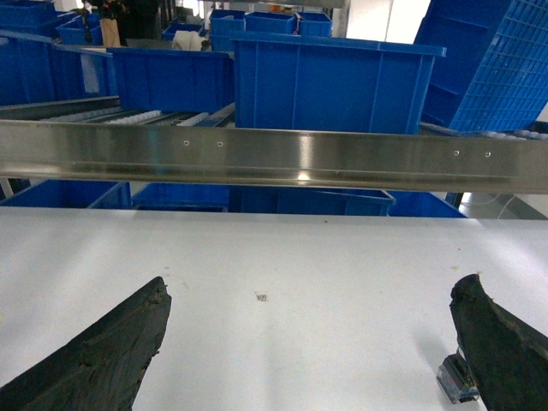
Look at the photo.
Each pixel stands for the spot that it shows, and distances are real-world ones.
| the point at x=26, y=98 to the point at x=521, y=84 straight line | 123cm |
| the point at x=462, y=106 depth | 80cm |
| the point at x=296, y=259 or the point at x=471, y=68 farther away | the point at x=471, y=68 |
| closer: the point at x=357, y=350 or the point at x=310, y=67 | the point at x=357, y=350 |
| distance the point at x=462, y=106 to the point at x=471, y=68 | 9cm |
| the point at x=521, y=84 depth (from camera) | 85cm |
| distance from the point at x=310, y=67 to the point at x=357, y=350 | 43cm |
